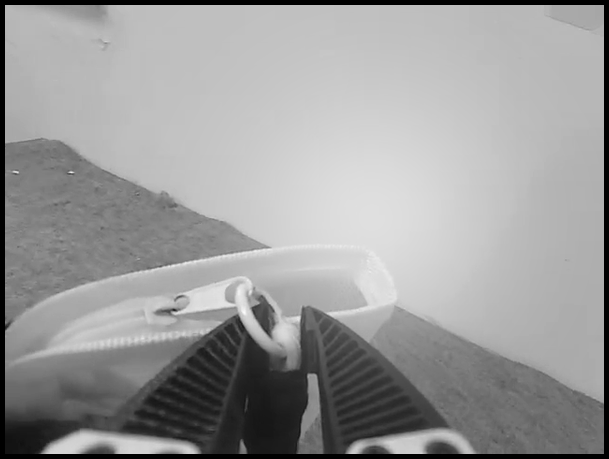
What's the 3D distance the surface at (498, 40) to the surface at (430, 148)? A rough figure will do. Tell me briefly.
4 inches or so.
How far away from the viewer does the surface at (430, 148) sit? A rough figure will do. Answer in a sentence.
It's 17 inches away.
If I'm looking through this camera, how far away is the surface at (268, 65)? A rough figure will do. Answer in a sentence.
It's about 19 inches away.
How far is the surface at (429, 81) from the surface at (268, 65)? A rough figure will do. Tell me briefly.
Roughly 7 inches.
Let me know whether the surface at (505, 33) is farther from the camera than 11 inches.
Yes
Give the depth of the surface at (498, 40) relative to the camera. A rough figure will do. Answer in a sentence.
That's 14 inches.
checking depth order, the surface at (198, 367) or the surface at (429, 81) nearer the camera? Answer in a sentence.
The surface at (198, 367) is in front.
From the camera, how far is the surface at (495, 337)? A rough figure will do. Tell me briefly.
Somewhere near 18 inches.
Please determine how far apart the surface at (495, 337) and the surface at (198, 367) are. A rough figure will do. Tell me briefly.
About 17 inches, straight-line.
